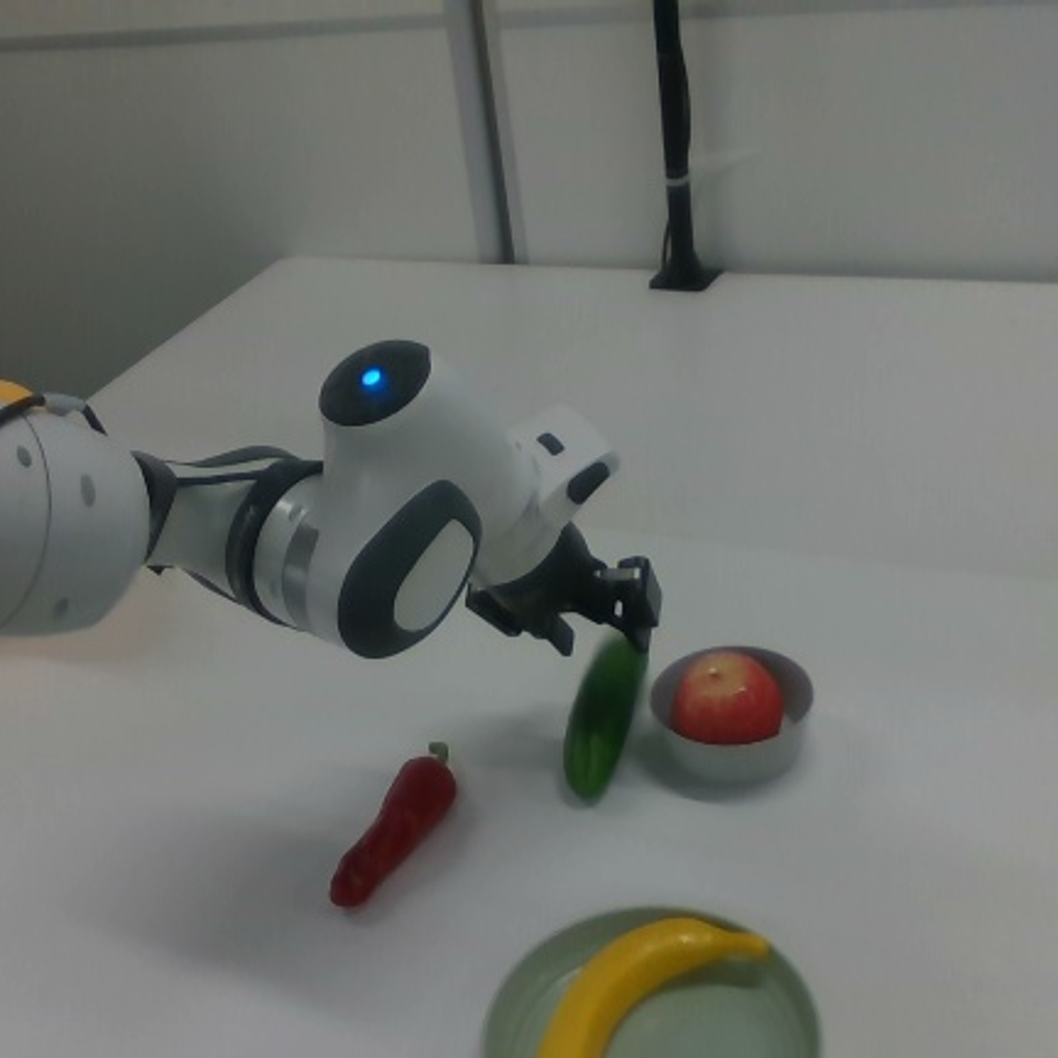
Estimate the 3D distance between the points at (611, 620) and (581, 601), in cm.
3.0
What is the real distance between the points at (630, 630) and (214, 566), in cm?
32.0
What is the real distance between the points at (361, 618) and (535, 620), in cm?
24.9
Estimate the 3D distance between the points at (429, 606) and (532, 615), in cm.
20.8
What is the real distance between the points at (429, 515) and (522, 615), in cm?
27.0
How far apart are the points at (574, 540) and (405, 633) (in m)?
0.18
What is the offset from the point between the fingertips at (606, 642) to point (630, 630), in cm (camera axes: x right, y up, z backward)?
1.3, 1.1, 5.5
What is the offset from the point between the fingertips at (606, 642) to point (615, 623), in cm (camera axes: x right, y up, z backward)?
0.2, 1.6, 6.1
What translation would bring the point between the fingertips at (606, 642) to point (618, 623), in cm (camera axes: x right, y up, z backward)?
0.3, 1.6, 6.2
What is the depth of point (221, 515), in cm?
88.8
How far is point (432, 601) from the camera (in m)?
0.86
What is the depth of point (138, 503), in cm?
69.0
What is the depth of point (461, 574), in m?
0.87
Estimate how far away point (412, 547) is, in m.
0.84
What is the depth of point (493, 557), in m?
0.93
